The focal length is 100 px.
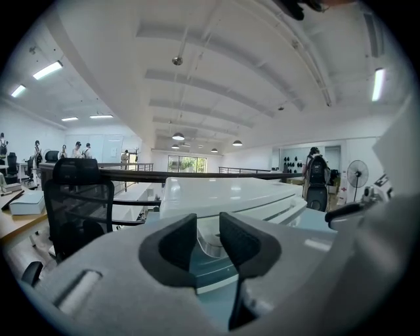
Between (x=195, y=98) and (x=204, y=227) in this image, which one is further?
(x=195, y=98)

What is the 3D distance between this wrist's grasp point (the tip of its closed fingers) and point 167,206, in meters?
0.063

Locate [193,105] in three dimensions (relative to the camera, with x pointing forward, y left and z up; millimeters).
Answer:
(3912, 702, 2645)

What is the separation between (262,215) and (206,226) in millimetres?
98

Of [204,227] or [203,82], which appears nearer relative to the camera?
[204,227]

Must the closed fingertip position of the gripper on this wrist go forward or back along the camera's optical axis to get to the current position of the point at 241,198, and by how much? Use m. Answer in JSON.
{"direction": "forward", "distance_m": 0.040}

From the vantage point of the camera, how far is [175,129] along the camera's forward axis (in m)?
5.162

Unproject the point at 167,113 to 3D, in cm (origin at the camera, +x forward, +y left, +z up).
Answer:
(404.7, 194.8, 245.6)

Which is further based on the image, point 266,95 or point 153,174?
point 266,95

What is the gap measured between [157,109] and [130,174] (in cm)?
441.1

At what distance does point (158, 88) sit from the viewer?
8.804 feet

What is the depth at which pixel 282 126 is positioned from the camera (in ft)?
12.744

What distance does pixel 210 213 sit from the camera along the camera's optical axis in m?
0.124

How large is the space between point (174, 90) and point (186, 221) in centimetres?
411.4

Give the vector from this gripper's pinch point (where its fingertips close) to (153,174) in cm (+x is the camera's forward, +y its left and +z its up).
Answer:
(51.2, 39.0, 0.0)

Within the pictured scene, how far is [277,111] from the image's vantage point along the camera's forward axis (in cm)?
364.1

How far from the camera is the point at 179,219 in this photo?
0.080 meters

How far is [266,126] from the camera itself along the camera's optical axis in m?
4.499

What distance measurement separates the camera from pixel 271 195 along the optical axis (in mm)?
177

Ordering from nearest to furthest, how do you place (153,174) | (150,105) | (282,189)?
(282,189)
(153,174)
(150,105)

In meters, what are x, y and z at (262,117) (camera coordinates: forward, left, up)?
(4.270, -2.565, 2.399)

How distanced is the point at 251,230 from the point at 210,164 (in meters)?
6.244

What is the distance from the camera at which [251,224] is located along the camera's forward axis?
0.223 ft

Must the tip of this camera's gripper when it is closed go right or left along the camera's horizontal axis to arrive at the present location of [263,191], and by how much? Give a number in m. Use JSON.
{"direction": "right", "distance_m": 0.117}

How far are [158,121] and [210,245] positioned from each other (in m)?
5.475

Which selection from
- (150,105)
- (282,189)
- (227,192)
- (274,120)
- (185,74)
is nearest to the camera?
(227,192)

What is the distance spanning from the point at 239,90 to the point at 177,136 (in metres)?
2.898
